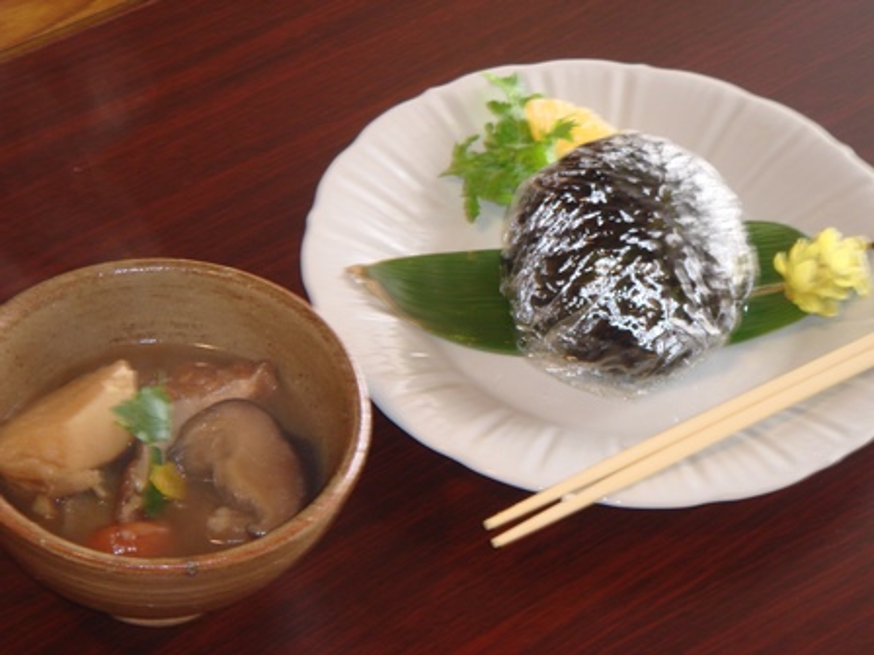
The green bamboo leaf at pixel (486, 310) — depth (m)? Roughly 0.733 m from the viewpoint.
So how far away from us is the rice ball wrapped in nori in this picture (m)? Estimated at 0.701 m.
Which is nearer to the camera, would you say: the parsley sprig at pixel (502, 151) or the surface at (432, 429)? Pretty sure it's the surface at (432, 429).
Check whether the distance from the camera to the surface at (320, 201) is below 2 m. Yep.
Give me the depth of the surface at (597, 188). Answer in m. Approximately 0.711 m.
What distance is the surface at (75, 156) from the camera at (m)? It's about 0.765 m away.
How far is the rice ball wrapped in nori at pixel (625, 264) located from the surface at (320, 201) (m)? About 0.116 m.
